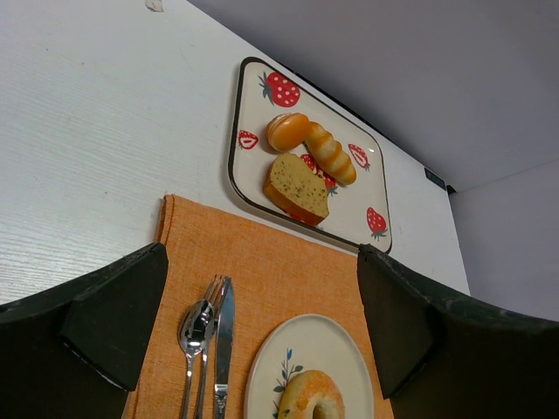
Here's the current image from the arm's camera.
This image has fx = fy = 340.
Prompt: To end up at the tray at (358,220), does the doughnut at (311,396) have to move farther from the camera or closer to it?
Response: Farther

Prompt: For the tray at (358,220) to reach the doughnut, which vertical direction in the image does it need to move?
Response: Down

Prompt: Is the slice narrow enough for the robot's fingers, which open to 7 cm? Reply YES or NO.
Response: NO

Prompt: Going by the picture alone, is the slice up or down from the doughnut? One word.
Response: Up

